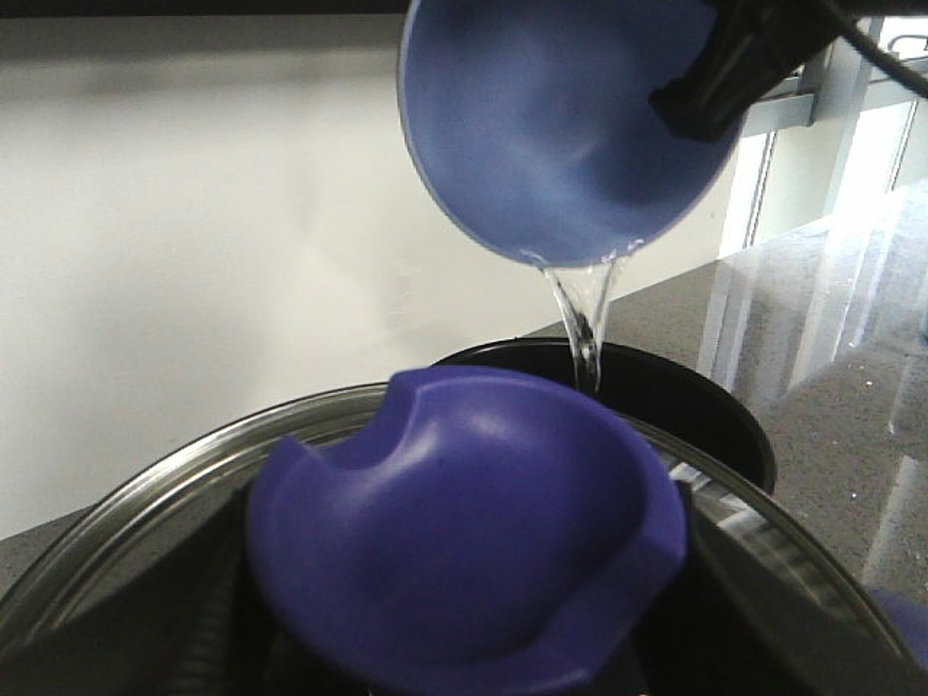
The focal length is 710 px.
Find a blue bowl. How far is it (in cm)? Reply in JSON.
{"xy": [474, 547], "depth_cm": 10.6}
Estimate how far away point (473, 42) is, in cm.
29.1
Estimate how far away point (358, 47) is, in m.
0.465
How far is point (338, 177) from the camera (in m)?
0.492
